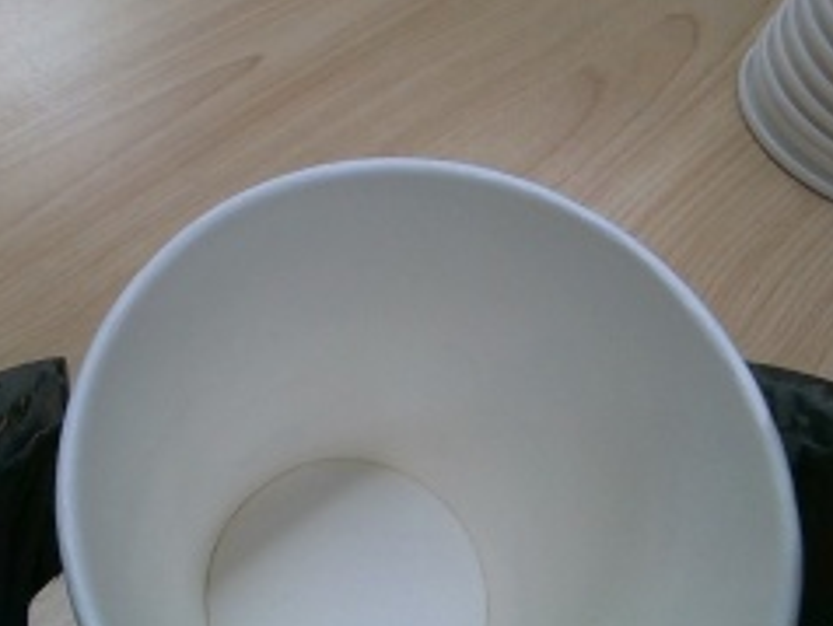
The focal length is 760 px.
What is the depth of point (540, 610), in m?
0.10
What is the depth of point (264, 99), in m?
0.20
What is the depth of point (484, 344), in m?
0.11
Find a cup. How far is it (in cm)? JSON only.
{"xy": [432, 529], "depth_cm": 15.0}
